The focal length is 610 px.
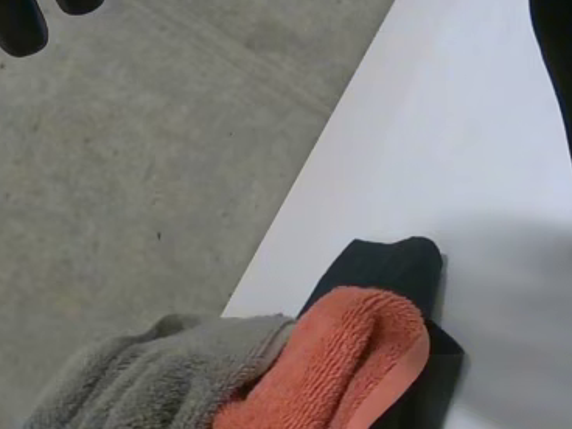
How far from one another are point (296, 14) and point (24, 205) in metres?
0.347

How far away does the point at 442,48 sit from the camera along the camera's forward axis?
477mm

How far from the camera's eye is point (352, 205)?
0.478 meters

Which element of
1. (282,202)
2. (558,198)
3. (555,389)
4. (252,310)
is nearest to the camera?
(555,389)

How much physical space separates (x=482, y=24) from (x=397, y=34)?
180 millimetres

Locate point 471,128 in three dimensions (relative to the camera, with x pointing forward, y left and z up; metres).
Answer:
(0.372, -0.112, 0.053)

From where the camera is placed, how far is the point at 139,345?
391 mm

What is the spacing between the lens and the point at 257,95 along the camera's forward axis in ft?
2.133

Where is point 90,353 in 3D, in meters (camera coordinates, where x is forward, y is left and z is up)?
(0.372, 0.120, -0.085)

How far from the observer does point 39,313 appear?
610 millimetres

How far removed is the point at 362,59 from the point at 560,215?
17.36 inches

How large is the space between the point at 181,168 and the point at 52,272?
168mm

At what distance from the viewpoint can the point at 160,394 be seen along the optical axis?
0.969ft

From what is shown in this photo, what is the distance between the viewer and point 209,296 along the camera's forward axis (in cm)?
65.8

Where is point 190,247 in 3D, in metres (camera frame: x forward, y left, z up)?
(0.647, 0.102, -0.035)

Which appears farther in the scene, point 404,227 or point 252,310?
point 252,310

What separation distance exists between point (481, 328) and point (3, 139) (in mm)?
491

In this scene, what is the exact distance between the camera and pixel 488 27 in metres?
0.422

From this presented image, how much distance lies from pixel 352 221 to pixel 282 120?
0.758 ft

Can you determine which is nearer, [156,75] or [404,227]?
[404,227]

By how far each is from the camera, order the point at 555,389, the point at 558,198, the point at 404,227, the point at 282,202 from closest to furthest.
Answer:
the point at 555,389
the point at 558,198
the point at 404,227
the point at 282,202

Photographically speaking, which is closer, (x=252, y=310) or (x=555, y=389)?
(x=555, y=389)

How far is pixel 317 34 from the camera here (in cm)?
66.2
